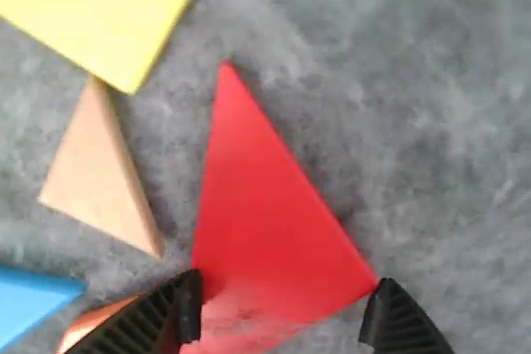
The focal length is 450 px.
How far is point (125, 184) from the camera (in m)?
0.113
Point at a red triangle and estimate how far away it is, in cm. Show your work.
Pixel: (276, 259)
Edges: (196, 229), (356, 251)
Span in pixels = √((356 - 196)² + (251 - 229)²) = 162 px
Physical span ≈ 4.1 cm
Distance from the camera = focal length · physical span / span in pixels = 450 · 4.1 / 162 = 11.4 cm
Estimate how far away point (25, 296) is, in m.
0.121
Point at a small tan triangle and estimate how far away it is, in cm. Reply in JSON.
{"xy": [92, 184], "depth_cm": 11.3}
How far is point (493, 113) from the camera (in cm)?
11.2
